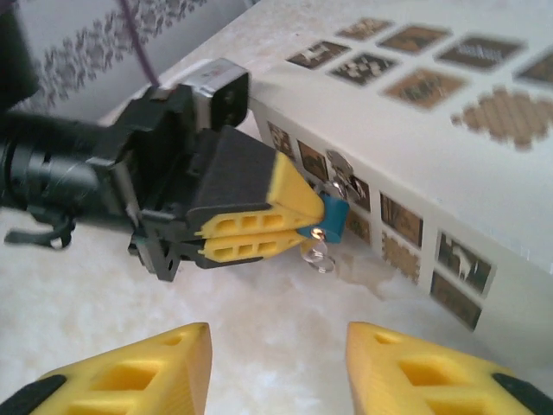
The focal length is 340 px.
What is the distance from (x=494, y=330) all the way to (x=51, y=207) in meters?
0.232

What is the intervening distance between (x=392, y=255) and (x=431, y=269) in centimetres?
3.3

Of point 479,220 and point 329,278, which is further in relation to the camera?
point 329,278

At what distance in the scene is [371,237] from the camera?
224mm

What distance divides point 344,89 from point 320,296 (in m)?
0.141

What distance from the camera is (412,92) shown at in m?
0.201

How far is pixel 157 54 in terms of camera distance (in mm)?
654

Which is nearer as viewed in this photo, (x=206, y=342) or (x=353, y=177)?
(x=206, y=342)

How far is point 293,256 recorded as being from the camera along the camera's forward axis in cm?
26.6

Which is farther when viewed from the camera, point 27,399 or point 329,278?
point 329,278

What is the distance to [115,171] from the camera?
137 millimetres

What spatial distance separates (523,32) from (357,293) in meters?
0.197

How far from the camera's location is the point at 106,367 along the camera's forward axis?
6.7 centimetres

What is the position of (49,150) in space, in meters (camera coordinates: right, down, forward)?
(-0.110, -0.029, 0.162)

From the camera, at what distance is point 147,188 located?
0.161 m

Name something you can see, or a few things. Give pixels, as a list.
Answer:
- small silver ring (321, 266)

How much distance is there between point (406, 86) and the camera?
206 millimetres

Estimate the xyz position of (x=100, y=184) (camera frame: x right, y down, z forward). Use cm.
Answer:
(-7.3, -1.1, 14.1)
